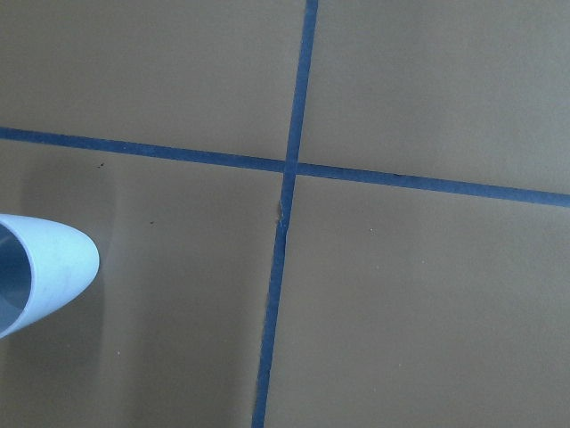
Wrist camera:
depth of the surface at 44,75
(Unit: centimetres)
The camera is 35.1 cm from the surface at 44,75.

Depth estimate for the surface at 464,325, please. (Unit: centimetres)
It's roughly 34.0 cm from the lens.

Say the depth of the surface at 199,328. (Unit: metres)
Depth: 0.345 m.

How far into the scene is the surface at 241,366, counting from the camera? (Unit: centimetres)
Around 34.4 cm.

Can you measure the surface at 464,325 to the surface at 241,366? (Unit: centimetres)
Best guess: 18.8 cm.

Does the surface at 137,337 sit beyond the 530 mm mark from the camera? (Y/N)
N

